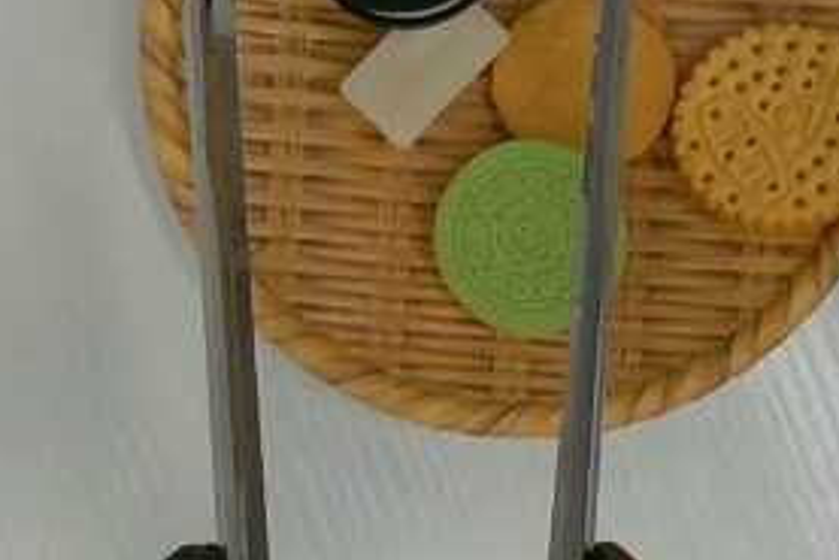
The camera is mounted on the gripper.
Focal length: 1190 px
In this frame rotated by 180 degrees, is the yellow cookie at (x=782, y=131) to the right or left of the green cookie at (x=513, y=207)? Answer: left
After swapping the green cookie at (x=513, y=207) with the yellow cookie at (x=782, y=131), is the yellow cookie at (x=782, y=131) on the left or right side of the green cookie at (x=513, y=207), as seen by the camera? Answer: left
